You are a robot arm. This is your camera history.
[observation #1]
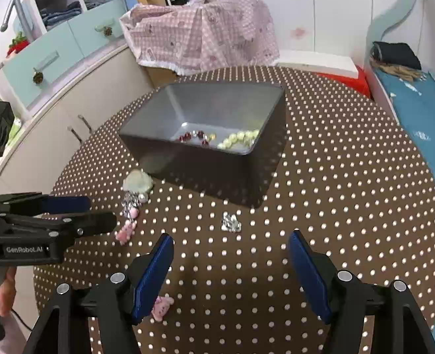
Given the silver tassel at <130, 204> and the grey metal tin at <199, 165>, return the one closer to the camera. grey metal tin
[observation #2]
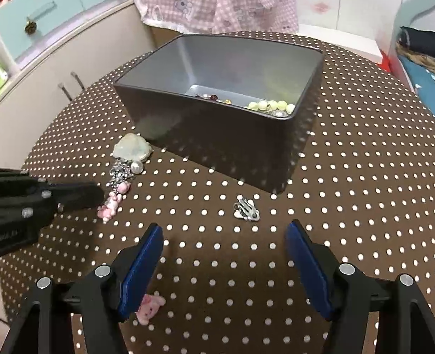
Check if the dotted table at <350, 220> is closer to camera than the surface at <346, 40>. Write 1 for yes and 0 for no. 1
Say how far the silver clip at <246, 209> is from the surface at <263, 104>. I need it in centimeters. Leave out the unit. 10
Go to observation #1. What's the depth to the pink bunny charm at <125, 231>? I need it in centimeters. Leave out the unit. 19
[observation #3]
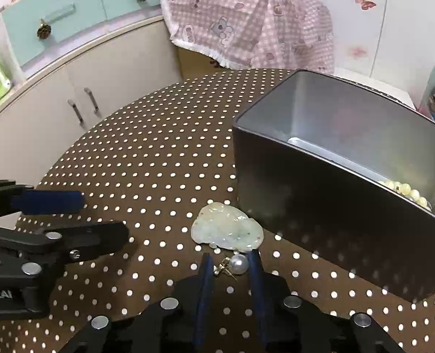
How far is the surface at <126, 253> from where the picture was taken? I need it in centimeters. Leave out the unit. 14
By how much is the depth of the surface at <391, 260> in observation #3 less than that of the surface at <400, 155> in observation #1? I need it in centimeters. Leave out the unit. 8
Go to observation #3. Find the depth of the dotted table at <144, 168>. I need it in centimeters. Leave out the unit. 19
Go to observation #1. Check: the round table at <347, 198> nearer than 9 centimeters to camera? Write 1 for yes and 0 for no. 0
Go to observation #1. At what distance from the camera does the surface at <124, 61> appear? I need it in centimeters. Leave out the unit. 83
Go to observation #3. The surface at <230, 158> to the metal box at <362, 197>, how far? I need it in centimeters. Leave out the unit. 12
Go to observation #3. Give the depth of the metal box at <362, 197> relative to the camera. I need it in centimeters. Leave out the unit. 8
